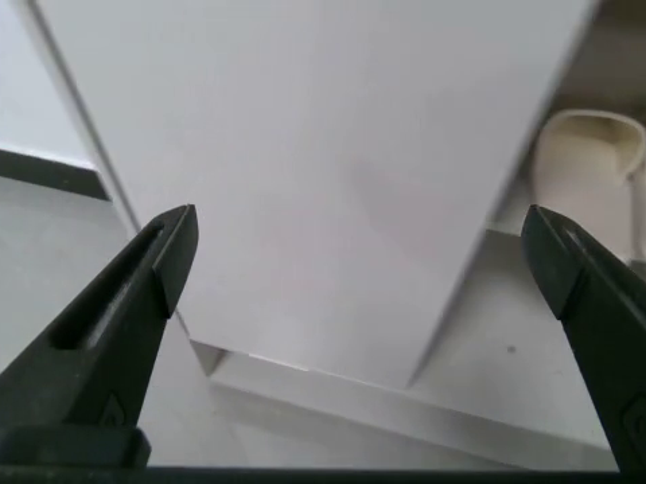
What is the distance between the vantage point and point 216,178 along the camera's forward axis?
310 millimetres

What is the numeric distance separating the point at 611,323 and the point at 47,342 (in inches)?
4.24

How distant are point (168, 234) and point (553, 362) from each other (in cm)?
54.8

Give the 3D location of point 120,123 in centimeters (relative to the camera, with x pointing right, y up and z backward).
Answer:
(-13.5, 8.0, -29.3)

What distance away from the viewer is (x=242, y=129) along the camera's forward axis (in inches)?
10.68

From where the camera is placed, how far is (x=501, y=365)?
20.77 inches

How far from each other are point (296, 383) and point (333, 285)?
322mm

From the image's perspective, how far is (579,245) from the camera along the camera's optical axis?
0.101 metres

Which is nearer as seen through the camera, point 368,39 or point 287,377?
point 368,39

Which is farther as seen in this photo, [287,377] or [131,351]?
[287,377]

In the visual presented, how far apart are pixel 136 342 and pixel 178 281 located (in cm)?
2.4

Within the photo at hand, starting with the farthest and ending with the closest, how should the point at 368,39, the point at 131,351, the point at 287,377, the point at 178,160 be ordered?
the point at 287,377 > the point at 178,160 > the point at 368,39 > the point at 131,351

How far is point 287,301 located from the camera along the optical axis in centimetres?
41.4

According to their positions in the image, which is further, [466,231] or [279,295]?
[279,295]

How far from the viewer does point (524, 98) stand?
21.1cm

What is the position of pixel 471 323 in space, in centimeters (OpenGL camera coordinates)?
(19.0, -10.4, -55.7)

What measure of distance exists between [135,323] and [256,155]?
0.208m

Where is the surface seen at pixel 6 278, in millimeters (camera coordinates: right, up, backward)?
(-541, -63, -750)

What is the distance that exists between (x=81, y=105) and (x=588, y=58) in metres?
0.474

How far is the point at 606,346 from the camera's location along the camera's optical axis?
0.291ft

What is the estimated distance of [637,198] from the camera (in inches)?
14.50

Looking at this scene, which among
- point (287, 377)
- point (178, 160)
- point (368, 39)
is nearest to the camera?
point (368, 39)

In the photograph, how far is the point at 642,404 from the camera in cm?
7.7
